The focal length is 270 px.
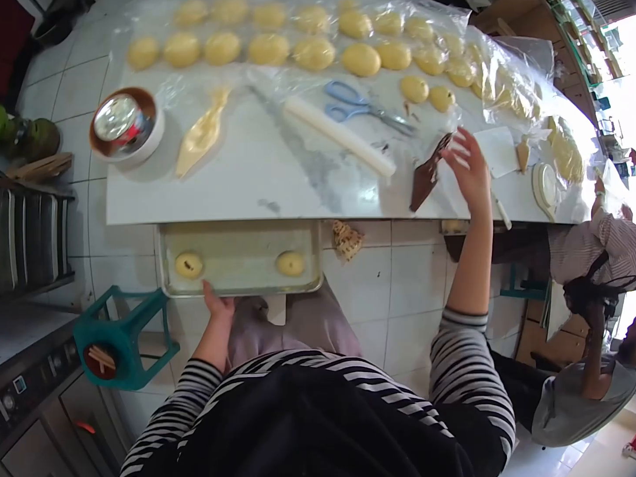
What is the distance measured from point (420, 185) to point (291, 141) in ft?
0.818

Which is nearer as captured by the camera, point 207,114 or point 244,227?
point 207,114

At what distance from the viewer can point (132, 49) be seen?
12.62 inches

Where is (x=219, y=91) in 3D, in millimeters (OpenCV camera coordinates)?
(-155, -242, 372)

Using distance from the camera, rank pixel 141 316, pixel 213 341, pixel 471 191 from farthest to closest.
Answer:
pixel 141 316, pixel 213 341, pixel 471 191

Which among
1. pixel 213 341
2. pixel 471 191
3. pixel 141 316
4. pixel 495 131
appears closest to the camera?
pixel 471 191

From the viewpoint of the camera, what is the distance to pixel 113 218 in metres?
0.367

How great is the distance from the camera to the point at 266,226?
25.44 inches

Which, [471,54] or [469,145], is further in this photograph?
[471,54]

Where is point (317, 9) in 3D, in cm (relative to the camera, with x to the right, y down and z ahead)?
(1.3, -46.6, 40.0)

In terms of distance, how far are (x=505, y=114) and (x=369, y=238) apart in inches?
35.41

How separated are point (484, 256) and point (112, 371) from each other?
1062mm

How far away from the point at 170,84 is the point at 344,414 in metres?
0.549

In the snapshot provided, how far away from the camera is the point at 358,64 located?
1.449 ft

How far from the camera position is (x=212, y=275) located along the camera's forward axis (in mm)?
624

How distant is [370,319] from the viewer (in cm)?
141.8

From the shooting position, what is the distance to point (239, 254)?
625 mm

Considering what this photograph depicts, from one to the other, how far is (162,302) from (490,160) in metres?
1.237

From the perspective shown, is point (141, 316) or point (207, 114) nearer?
point (207, 114)

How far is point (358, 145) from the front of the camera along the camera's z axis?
1.535 feet

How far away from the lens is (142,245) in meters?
1.080

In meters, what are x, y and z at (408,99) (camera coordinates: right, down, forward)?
(0.193, -0.286, 0.486)

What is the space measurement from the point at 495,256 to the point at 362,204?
1.081 m
